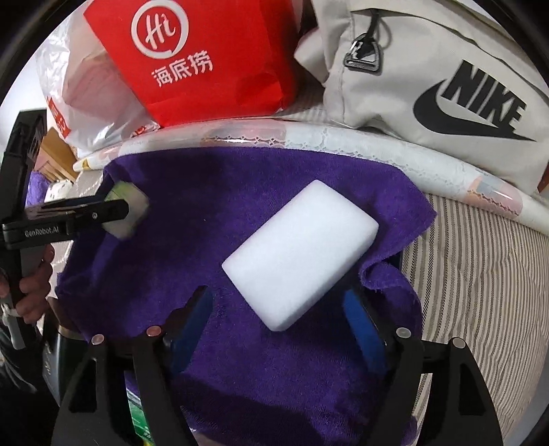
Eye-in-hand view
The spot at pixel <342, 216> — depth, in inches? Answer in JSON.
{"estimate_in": 4.4}
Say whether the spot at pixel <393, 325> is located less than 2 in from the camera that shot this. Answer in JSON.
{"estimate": false}
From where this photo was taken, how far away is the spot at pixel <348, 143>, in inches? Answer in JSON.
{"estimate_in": 5.7}
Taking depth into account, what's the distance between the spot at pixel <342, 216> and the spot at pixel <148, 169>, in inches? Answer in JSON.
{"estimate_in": 8.4}
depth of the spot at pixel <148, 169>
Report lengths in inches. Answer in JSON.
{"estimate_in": 7.8}
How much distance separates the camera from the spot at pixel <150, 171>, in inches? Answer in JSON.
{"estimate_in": 7.9}
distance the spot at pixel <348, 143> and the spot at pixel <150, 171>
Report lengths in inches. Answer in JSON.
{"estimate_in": 8.1}
